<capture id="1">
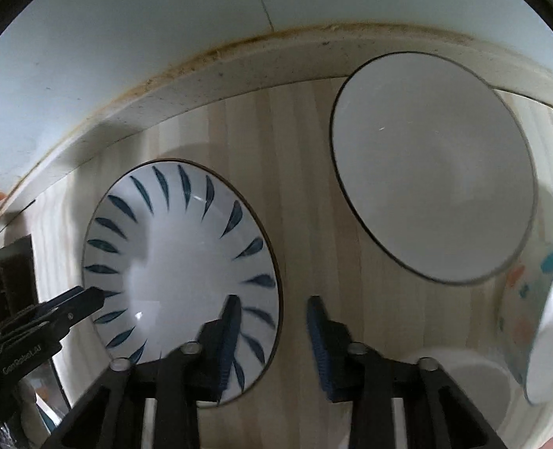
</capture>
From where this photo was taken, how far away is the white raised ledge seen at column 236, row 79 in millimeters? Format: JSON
{"answer_mm": 150}
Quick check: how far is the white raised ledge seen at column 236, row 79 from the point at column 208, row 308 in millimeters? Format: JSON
{"answer_mm": 168}
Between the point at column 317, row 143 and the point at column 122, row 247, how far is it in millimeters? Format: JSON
{"answer_mm": 184}
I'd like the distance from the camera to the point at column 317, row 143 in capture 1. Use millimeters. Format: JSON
{"answer_mm": 156}
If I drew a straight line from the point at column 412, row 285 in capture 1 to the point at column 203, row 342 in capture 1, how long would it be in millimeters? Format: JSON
{"answer_mm": 129}
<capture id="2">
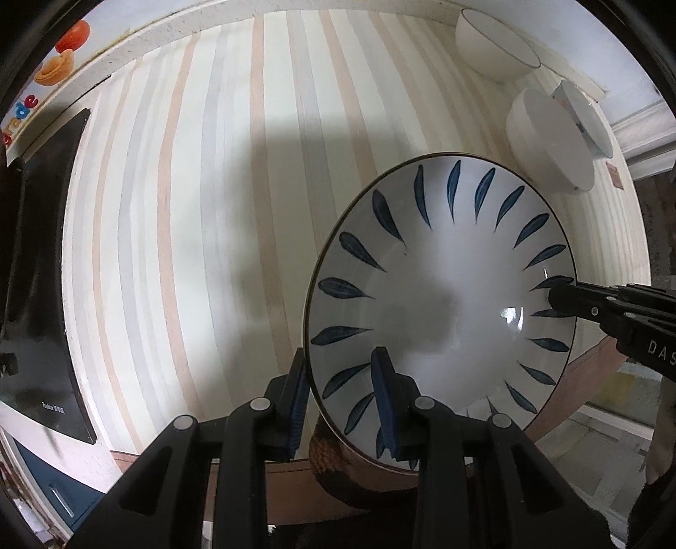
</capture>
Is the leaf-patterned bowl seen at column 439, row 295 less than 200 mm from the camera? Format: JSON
{"answer": true}
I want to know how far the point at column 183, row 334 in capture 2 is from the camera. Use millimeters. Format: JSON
{"answer_mm": 164}
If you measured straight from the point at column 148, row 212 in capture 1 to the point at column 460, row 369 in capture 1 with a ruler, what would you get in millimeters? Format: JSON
{"answer_mm": 281}
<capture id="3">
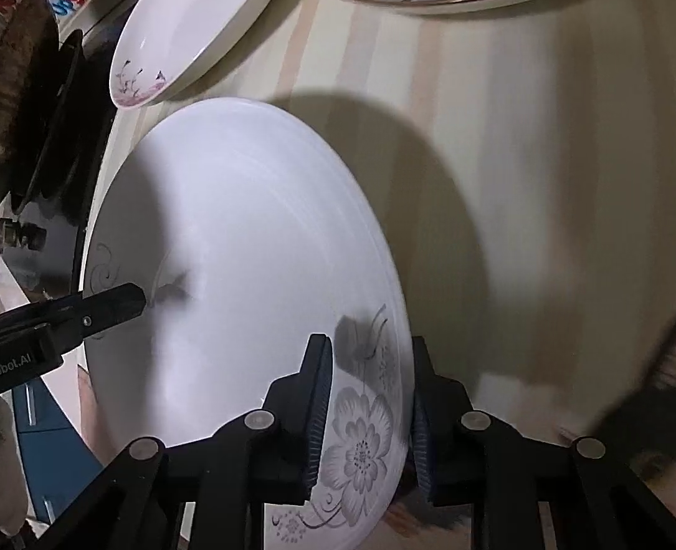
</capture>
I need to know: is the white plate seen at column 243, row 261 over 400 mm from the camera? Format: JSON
{"answer": false}
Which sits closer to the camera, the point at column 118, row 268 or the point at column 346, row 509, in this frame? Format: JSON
{"answer": "point at column 346, row 509"}
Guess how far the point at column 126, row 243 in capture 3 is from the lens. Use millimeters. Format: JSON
{"answer_mm": 180}
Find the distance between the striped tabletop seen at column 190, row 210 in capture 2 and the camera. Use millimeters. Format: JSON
{"answer_mm": 162}
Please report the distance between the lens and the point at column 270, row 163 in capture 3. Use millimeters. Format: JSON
{"answer_mm": 135}
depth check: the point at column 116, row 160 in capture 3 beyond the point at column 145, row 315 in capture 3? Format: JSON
{"answer": true}
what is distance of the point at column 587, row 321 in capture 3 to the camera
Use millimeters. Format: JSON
{"answer_mm": 105}
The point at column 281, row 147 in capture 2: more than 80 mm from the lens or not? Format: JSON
{"answer": true}
